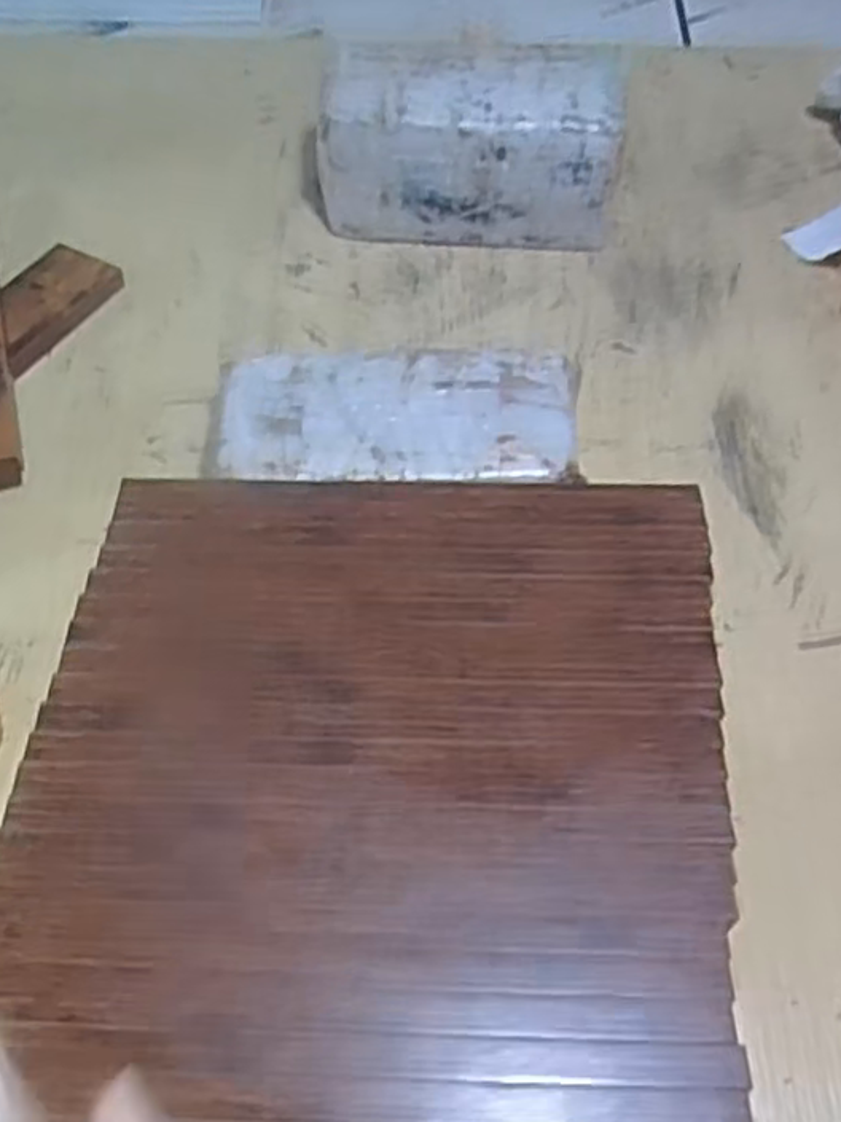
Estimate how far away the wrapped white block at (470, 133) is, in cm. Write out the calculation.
Edges: (316, 137), (619, 149)
Physical span ≈ 22.4 cm
Span in the image = sqrt((619 - 316)^2 + (149 - 137)^2) = 303 px
Focal length ≈ 1010 px
Distance from the camera = focal length * physical span / span in the image = 1010 * 22.4 / 303 = 74.7 cm
